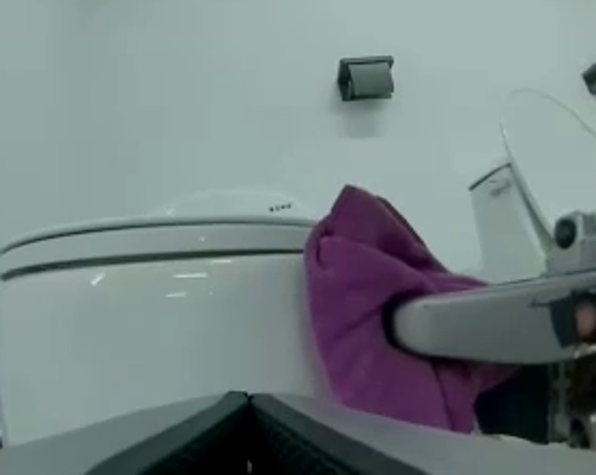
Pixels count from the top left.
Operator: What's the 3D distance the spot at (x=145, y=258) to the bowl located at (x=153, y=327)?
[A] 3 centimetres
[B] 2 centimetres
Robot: A
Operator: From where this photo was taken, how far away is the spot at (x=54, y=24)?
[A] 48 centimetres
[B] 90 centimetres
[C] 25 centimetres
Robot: B
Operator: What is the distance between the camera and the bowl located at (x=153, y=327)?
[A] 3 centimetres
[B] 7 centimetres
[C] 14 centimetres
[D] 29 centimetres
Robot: C
